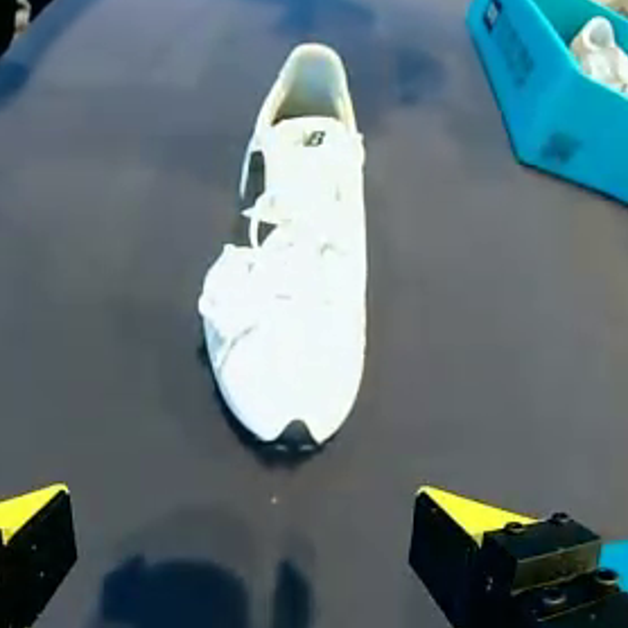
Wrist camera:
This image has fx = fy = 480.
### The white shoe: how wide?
Around 9.0 cm

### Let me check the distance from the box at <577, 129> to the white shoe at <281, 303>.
Around 40.8 cm

